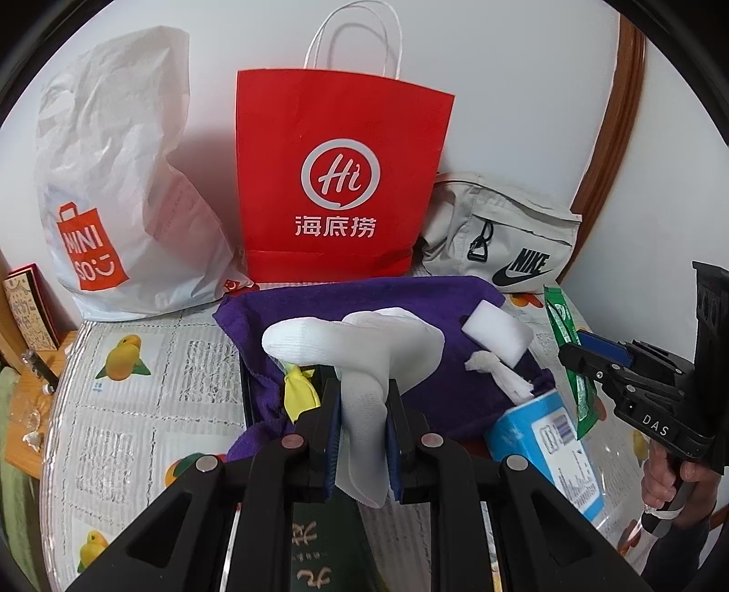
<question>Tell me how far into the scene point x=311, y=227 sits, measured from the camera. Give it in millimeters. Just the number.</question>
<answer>316</answer>
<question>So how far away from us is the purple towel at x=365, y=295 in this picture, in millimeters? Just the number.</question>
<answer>344</answer>
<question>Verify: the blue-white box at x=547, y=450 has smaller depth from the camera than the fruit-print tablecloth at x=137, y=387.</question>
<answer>Yes</answer>
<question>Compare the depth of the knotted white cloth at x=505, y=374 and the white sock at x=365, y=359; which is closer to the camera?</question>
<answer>white sock</answer>
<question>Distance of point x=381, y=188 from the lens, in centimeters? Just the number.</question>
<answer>29.3</answer>
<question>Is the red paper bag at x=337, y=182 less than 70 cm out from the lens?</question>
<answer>Yes</answer>
